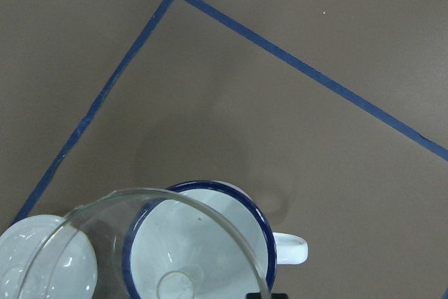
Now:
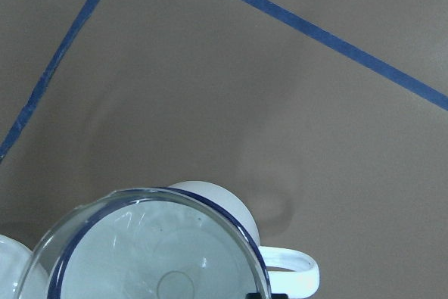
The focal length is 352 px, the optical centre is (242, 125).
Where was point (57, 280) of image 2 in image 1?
[127, 243]
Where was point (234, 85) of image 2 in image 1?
[248, 109]
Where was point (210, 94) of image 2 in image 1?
[230, 114]
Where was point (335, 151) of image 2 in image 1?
[322, 161]
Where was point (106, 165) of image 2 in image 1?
[147, 165]
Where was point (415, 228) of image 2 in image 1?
[380, 222]
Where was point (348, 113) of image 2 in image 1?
[333, 133]
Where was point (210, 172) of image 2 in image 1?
[227, 174]
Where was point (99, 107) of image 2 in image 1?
[143, 120]
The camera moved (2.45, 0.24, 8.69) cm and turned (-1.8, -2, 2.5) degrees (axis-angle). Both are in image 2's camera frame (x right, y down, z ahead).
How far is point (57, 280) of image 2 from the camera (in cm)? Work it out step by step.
Match in image 1: (127, 243)
Lens distortion: small
Corrected for the turn = (127, 243) rotated by (1.8, 2, -2.5) degrees = (146, 234)
Parallax in x = 146 - 57 = 89 px
Pixels from centre = 146 - 242 = -96 px
Depth = (focal length * move right - pixels from centre * move ahead) / parallax = (352 * 2.45 - (-96) * 8.69) / 89 = (862.4 - (-834.24)) / 89 = 1696.64 / 89 = 19.1 cm
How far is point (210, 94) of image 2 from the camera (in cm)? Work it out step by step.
Match in image 1: (230, 114)
Lens distortion: small
Corrected for the turn = (230, 114) rotated by (1.8, 2, -2.5) degrees = (242, 103)
Parallax in x = 242 - 210 = 32 px
Pixels from centre = 242 - 242 = 0 px
Depth = (focal length * move right - pixels from centre * move ahead) / parallax = (352 * 2.45 - 0 * 8.69) / 32 = (862.4 - 0) / 32 = 862.4 / 32 = 26.9 cm
